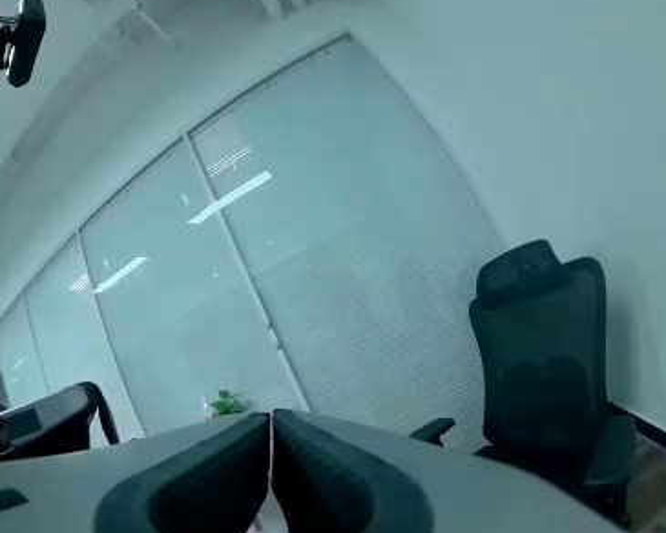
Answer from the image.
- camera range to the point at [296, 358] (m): 1.22
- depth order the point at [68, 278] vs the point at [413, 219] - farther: point at [68, 278]
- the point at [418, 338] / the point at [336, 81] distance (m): 1.31
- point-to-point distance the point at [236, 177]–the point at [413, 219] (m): 0.89
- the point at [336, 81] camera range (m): 1.31
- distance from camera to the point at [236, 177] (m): 1.33
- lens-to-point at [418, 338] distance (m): 1.17
